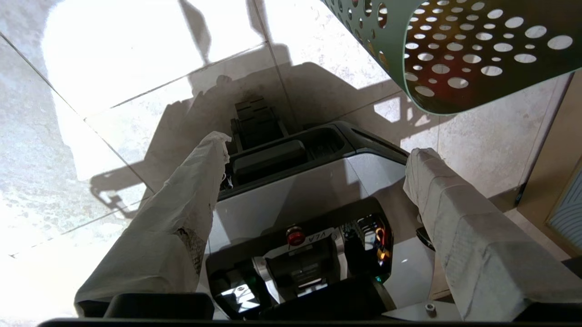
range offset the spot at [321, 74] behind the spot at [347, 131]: 16.5 cm
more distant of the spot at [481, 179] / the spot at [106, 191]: The spot at [481, 179]
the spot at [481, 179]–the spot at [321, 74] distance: 68.5 cm
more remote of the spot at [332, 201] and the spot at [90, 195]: The spot at [90, 195]
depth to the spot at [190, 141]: 58.6 cm
